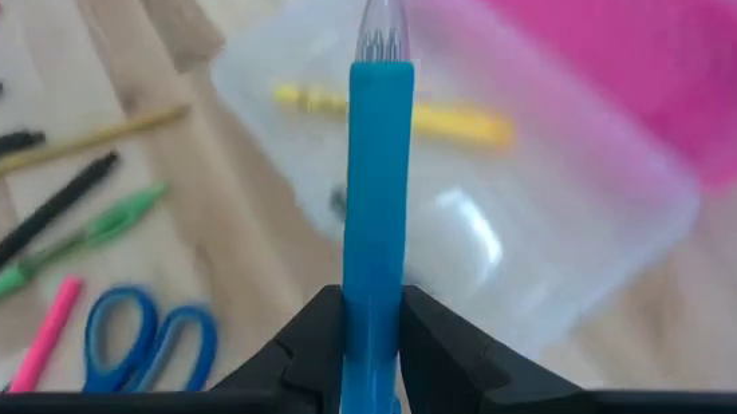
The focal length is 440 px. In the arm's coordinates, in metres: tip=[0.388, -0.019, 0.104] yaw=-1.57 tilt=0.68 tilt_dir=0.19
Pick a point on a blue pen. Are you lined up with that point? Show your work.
Blue pen: pixel (374, 185)
Going straight down, the gripper lands at: (367, 302)
Gap right in the picture ≈ 0.004 m
Gap up in the picture ≈ 0.021 m
Picture right, in the arm's axes = (cos(yaw), sin(yaw)) = (cos(-1.57), sin(-1.57)) = (0.001, -1.000)
Picture up, in the arm's axes = (-sin(yaw), cos(yaw)) = (1.000, 0.001)
Move = gap right × picture right + gap up × picture up = 0.004 × (0.001, -1.000) + 0.021 × (1.000, 0.001) = (0.021, -0.004) m
Target = tip + move = (0.388, -0.019) + (0.021, -0.004) = (0.409, -0.023) m
Length of the move = √(0.021² + (-0.004)²) = 0.021 m
Lined up (within 0.02 m)? 0.021 ≥ 0.02, so no
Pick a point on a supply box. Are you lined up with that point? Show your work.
Supply box: pixel (566, 239)
Going straight down, the gripper lands at: (367, 302)
Gap right in the picture ≈ 0.094 m
Gap up in the picture ≈ 0.045 m
Picture right, in the arm's axes = (cos(yaw), sin(yaw)) = (cos(-1.57), sin(-1.57)) = (0.001, -1.000)
Picture up, in the arm's axes = (-sin(yaw), cos(yaw)) = (1.000, 0.001)
Move = gap right × picture right + gap up × picture up = 0.094 × (0.001, -1.000) + 0.045 × (1.000, 0.001) = (0.045, -0.094) m
Target = tip + move = (0.388, -0.019) + (0.045, -0.094) = (0.433, -0.113) m
Length of the move = √(0.045² + (-0.094)²) = 0.104 m
Lined up (within 0.02 m)? 0.104 ≥ 0.02, so no
